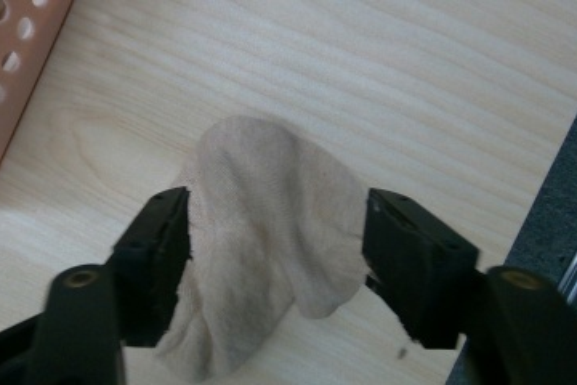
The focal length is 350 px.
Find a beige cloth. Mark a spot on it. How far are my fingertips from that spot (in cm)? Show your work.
Where the fingertips would meet: pixel (273, 219), depth ≈ 11.2 cm
Beige cloth: pixel (278, 198), depth ≈ 16.2 cm
Forward = object depth - fingertip depth = 16.2 - 11.2 = 5.0 cm
Right of the fingertips ≈ 0.6 cm
Down from the fingertips ≈ -0.6 cm
Total distance = √(forward² + right² + down²) = √(5.0² + 0.6² + (-0.6)²) = 5.1 cm
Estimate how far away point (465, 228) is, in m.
0.163
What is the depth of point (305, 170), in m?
0.164
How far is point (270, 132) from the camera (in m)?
0.161
